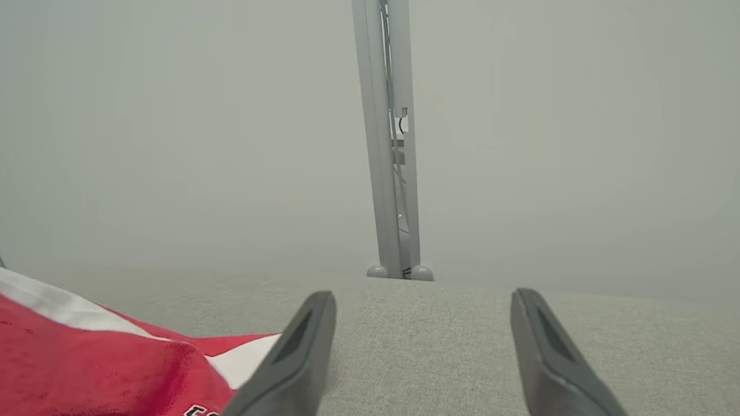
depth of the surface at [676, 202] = 56.7 centimeters.
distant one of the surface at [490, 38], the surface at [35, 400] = The surface at [490, 38].
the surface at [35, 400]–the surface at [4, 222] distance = 108.3 centimeters.
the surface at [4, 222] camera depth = 104.0 centimeters.
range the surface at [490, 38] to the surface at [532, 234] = 28.8 centimeters.
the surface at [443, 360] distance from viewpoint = 29.8 centimeters.
